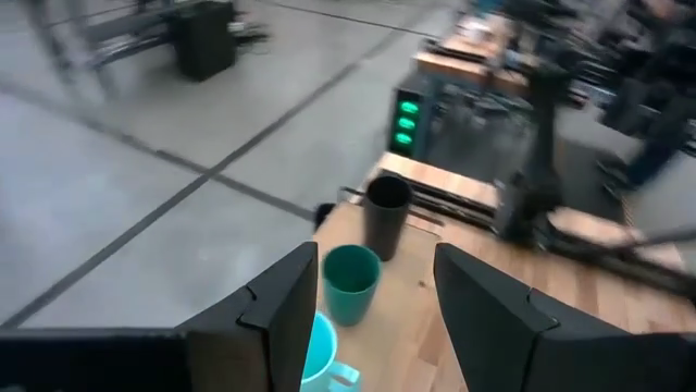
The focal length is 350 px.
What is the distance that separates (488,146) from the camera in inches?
104.14

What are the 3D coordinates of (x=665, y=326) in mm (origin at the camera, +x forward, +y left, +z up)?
(690, -622, -250)

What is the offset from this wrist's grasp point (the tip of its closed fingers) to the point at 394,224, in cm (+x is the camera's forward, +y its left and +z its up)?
(41.3, -5.5, -1.9)

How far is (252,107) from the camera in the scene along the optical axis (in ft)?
10.362

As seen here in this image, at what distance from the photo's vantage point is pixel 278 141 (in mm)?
2766

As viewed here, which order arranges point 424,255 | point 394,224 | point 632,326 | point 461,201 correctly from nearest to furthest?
point 394,224 < point 424,255 < point 632,326 < point 461,201

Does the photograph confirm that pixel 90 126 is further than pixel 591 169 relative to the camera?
Yes

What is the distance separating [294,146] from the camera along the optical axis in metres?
2.708

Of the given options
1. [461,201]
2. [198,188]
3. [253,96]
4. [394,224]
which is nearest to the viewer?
[394,224]

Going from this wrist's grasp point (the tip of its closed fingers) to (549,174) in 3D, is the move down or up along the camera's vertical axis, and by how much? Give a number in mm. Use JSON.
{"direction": "up", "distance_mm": 73}

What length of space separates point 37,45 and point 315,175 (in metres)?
3.791

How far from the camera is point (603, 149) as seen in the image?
270.4cm

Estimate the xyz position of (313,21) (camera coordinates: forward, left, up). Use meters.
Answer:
(5.206, 0.545, 2.640)

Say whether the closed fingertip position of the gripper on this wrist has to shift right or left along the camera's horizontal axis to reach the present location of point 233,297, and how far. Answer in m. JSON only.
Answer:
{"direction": "left", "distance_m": 0.033}

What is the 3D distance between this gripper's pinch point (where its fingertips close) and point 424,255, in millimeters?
517

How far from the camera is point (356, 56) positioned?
13.888ft

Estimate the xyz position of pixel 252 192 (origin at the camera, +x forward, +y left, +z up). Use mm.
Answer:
(2259, 625, 46)

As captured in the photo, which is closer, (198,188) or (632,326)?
(632,326)

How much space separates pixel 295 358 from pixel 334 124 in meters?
2.981

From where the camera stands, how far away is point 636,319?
2.287 feet

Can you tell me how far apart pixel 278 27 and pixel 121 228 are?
3.935m

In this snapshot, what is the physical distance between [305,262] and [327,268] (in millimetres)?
396

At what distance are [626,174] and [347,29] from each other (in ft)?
13.158

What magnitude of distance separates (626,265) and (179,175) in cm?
236.4

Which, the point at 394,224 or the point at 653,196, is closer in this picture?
the point at 394,224

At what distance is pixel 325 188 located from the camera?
233.3 centimetres

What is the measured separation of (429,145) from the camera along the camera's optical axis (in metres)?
2.571
